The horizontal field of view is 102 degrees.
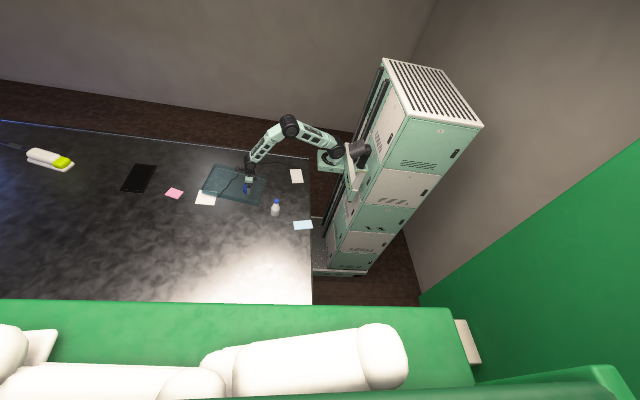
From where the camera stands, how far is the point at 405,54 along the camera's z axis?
124.10 inches

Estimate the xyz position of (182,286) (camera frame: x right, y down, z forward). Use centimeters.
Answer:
(-71.1, 44.7, 135.3)

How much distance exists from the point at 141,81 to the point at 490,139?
151.44 inches

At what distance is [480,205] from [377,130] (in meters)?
1.072

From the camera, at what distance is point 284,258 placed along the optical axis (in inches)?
61.87

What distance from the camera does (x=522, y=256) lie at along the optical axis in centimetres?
110.4

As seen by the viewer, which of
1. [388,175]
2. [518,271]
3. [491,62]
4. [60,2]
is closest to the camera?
[518,271]

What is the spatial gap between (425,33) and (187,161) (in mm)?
2826

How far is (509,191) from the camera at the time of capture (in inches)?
66.77

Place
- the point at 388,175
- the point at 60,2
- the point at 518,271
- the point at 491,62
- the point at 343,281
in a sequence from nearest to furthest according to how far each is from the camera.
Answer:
the point at 518,271, the point at 388,175, the point at 491,62, the point at 343,281, the point at 60,2

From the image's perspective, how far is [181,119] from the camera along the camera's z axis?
3366 mm

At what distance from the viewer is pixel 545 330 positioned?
3.242 ft

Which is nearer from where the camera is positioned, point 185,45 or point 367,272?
point 367,272

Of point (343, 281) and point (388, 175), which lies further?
point (343, 281)

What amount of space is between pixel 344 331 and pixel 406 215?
127.5cm

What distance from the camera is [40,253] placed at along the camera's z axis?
131.2 centimetres

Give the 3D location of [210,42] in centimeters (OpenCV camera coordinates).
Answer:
(-123.5, -177.6, 295.2)

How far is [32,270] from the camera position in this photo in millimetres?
1258

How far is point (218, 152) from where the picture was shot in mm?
2015

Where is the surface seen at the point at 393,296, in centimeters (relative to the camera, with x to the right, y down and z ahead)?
(68.2, 89.6, 243.0)

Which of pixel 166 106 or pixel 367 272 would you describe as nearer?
pixel 367 272

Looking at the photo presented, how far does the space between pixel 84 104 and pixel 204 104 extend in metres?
1.351

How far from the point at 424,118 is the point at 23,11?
4.087 m
